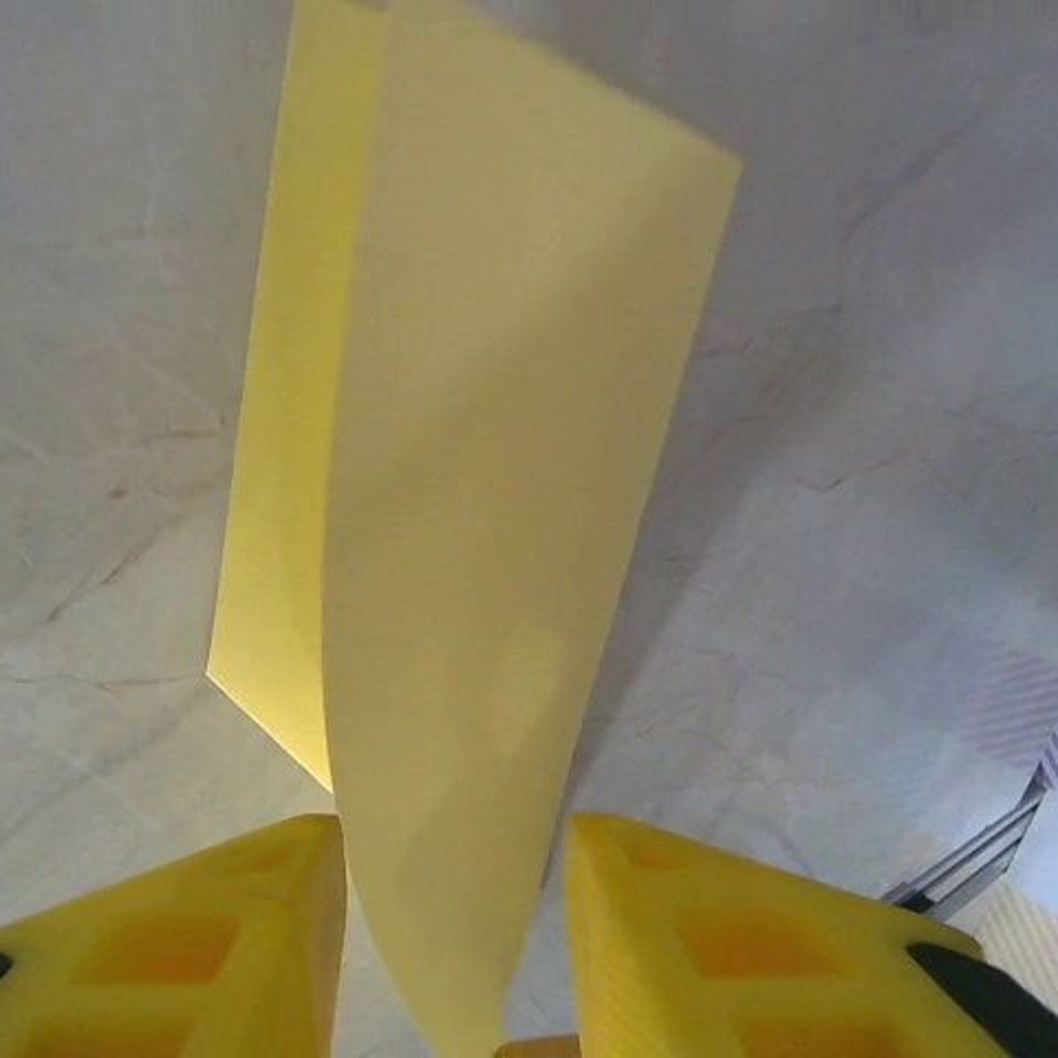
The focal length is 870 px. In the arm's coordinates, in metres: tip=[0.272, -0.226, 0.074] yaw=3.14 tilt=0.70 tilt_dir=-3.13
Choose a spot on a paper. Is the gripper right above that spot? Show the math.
Paper: at (519, 285)
Spot straight below the gripper: (217, 646)
Offset right in the image ≈ 0.056 m
Offset up in the image ≈ 0.048 m
Image right, in the arm's axes = (cos(yaw), sin(yaw)) = (cos(3.14), sin(3.14)) = (-1.000, 0.002)
Image up, in the arm's axes = (-sin(yaw), cos(yaw)) = (-0.002, -1.000)
Move = offset right × image right + offset up × image up = 0.056 × (-1.000, 0.002) + 0.048 × (-0.002, -1.000) = (-0.056, -0.048) m
Goal = tip + move = (0.272, -0.226) + (-0.056, -0.048) = (0.216, -0.274) m
Distance to move = √((-0.056)² + (-0.048)²) = 0.074 m
Lined up (within 0.02 m)? 0.074 ≥ 0.02, so no
